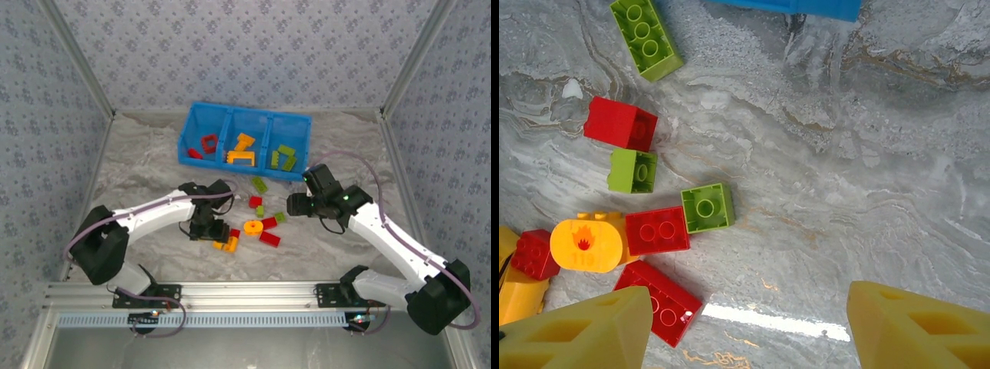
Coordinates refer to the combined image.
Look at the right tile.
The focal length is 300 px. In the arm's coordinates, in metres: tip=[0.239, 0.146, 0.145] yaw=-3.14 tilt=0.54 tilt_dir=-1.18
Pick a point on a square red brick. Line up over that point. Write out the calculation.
Square red brick: pixel (533, 254)
Spot straight below the gripper: (787, 242)
Gap right in the image ≈ -0.205 m
Gap up in the image ≈ -0.010 m
Image right, in the arm's axes = (cos(yaw), sin(yaw)) = (cos(-3.14), sin(-3.14)) = (-1.000, -0.002)
Image up, in the arm's axes = (-sin(yaw), cos(yaw)) = (0.002, -1.000)
Move = gap right × image right + gap up × image up = -0.205 × (-1.000, -0.002) + (-0.010) × (0.002, -1.000) = (0.205, 0.010) m
Goal = tip + move = (0.239, 0.146) + (0.205, 0.010) = (0.444, 0.156) m
Length of the move = √(0.205² + 0.010²) = 0.205 m
Lined up before moving (within 0.02 m)? 0.205 ≥ 0.02, so no
